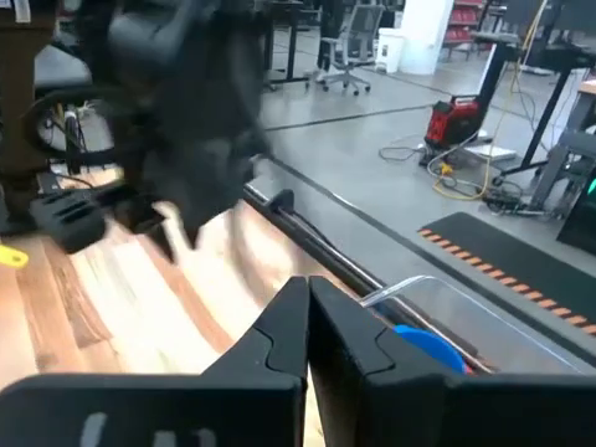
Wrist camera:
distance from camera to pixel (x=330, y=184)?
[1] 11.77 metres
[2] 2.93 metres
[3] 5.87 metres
2
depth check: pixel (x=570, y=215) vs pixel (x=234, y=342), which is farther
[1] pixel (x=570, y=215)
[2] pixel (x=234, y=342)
1
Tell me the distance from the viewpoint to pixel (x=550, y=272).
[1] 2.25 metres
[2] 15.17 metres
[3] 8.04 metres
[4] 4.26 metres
1
